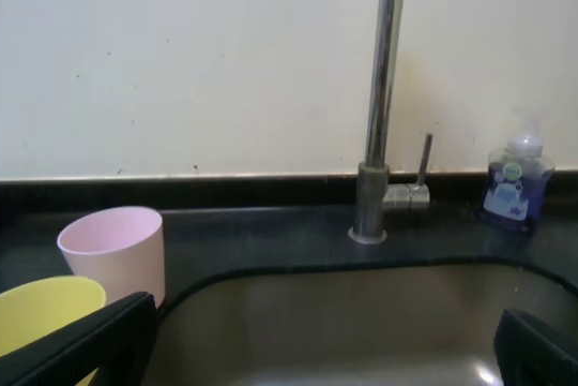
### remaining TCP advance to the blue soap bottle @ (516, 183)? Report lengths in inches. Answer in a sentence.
In the gripper's forward direction, the gap from the tips to the blue soap bottle @ (516, 183) measures 13.5 inches.

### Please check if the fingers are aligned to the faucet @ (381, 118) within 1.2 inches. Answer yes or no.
No

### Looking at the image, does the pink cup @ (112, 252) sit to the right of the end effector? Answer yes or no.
No

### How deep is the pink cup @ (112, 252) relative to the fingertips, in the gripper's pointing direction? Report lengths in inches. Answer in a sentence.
The along-axis distance from the fingertips to the pink cup @ (112, 252) works out to 5.7 inches.

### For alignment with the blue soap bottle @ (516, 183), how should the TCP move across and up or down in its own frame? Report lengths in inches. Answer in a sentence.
It's 9.5 inches right and 4.9 inches down in the gripper's frame.

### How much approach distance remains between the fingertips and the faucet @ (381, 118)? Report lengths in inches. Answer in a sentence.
Ignoring sideways offset, the faucet @ (381, 118) is ahead of the fingertips along the gripper's pointing direction by 12.2 inches.

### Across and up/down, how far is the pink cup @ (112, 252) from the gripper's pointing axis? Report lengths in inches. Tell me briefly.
Go 6.6 inches left and 3.5 inches down.

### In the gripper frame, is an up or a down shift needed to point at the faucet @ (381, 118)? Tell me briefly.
It's down.

